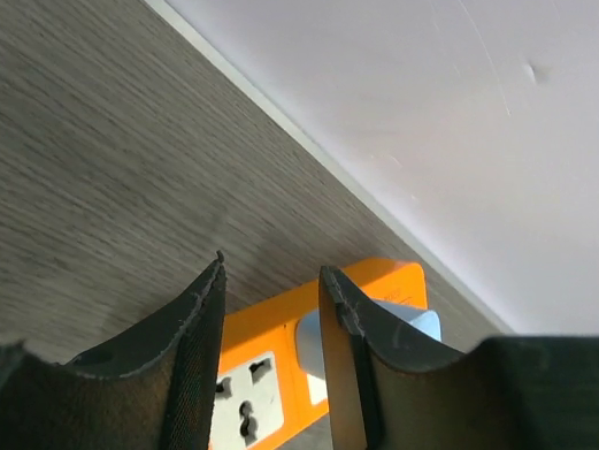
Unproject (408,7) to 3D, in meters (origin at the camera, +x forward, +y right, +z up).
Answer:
(0.147, 0.036, 0.071)

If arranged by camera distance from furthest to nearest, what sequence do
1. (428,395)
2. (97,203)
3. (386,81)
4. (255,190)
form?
1. (255,190)
2. (386,81)
3. (97,203)
4. (428,395)

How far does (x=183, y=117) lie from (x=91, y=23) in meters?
0.047

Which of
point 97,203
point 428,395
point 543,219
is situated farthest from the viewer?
point 543,219

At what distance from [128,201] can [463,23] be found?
133 mm

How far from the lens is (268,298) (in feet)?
0.708

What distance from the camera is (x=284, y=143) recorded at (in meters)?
0.221

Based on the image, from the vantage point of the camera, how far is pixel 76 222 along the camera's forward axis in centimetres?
15.6

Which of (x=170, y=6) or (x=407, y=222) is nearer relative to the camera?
(x=170, y=6)

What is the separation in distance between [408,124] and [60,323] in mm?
162

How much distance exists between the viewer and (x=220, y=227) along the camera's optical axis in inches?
7.76

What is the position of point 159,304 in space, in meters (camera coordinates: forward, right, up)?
(0.179, -0.056, -0.032)

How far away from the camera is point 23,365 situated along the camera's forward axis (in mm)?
36

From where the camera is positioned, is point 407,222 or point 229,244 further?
point 407,222

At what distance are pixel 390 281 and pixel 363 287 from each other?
0.019 metres

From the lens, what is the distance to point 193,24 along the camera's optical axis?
18.7 centimetres

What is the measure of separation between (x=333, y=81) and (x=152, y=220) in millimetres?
97

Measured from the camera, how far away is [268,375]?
0.178m

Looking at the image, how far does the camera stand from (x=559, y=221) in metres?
0.230

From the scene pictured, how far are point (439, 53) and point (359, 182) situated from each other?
10.8 cm

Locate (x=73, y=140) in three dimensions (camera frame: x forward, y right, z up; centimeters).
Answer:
(15.4, -7.9, 2.9)

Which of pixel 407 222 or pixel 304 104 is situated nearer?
pixel 304 104

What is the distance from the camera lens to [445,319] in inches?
12.91
